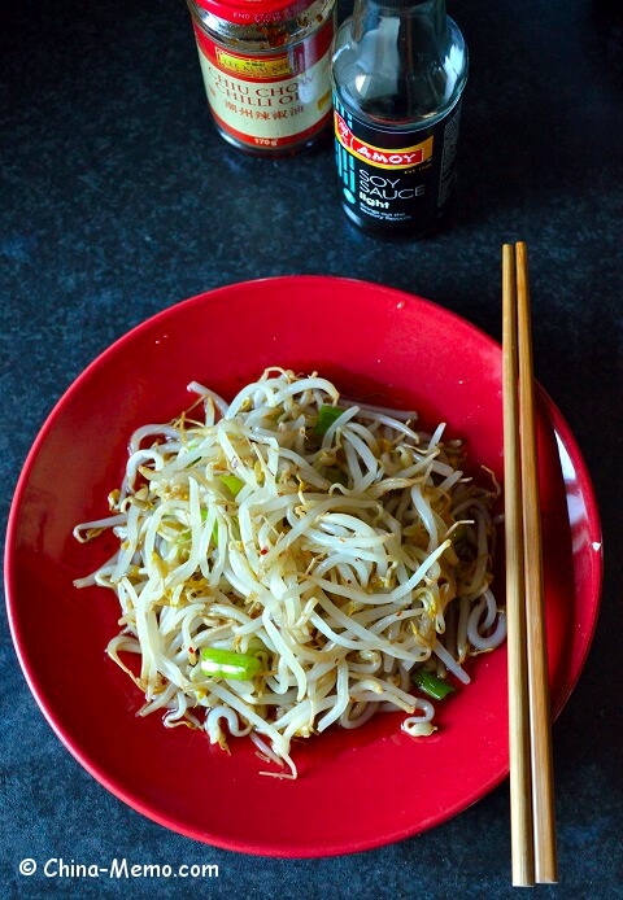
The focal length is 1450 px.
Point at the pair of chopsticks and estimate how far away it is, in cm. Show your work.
Location: (523, 594)
Edges: (513, 247), (534, 879)
Apparent size = sqrt((534 - 513)^2 + (879 - 247)^2) = 632 px
Real size ≈ 22.8 cm
Distance from the camera = focal length * real size / apparent size = 1450 * 22.8 / 632 = 52.3 cm
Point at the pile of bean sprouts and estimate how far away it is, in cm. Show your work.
Location: (296, 563)
Edges: (74, 532), (491, 571)
Apparent size = sqrt((491 - 74)^2 + (571 - 532)^2) = 419 px
Real size ≈ 15.9 cm
Distance from the camera = focal length * real size / apparent size = 1450 * 15.9 / 419 = 55.0 cm
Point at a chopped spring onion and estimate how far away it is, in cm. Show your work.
Location: (229, 664)
Edges: (201, 659), (260, 668)
Apparent size = sqrt((260 - 201)^2 + (668 - 659)^2) = 60 px
Real size ≈ 2.2 cm
Distance from the camera = focal length * real size / apparent size = 1450 * 2.2 / 60 = 53.2 cm
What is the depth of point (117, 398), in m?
0.585
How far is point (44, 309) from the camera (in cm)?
64.1
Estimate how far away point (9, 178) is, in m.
0.662
